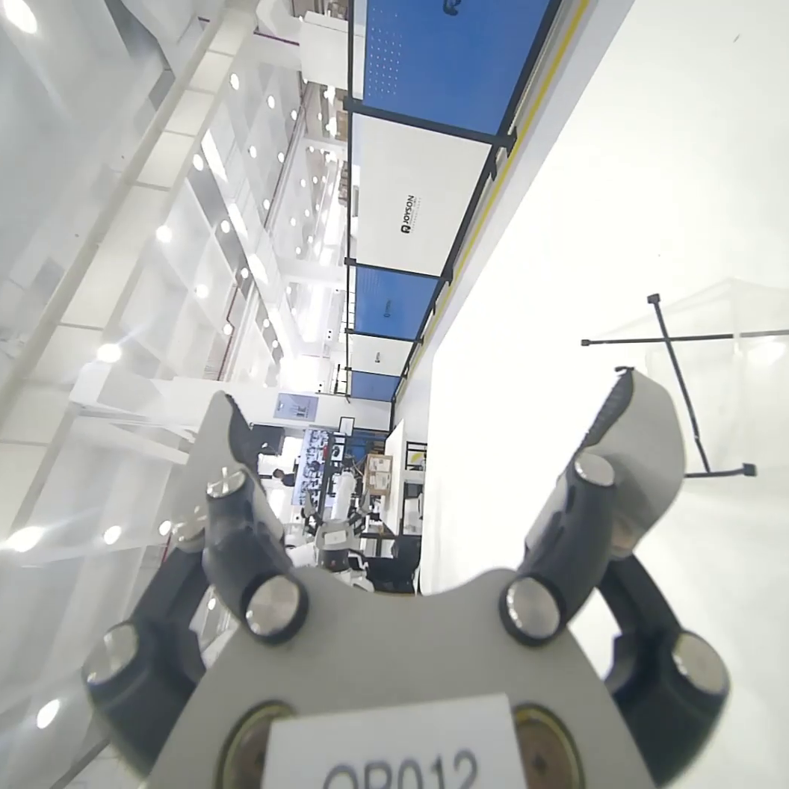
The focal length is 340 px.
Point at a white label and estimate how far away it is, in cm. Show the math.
Pixel: (460, 743)
Edge pixels: (269, 741), (515, 741)
Size in the image = 515 - 269 = 246 px
Real size: about 3.3 cm
Depth = focal length * real size / size in the image = 340 * 3.3 / 246 = 4.6 cm
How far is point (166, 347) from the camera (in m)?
4.47
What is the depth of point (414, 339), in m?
4.55
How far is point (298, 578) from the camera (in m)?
0.06
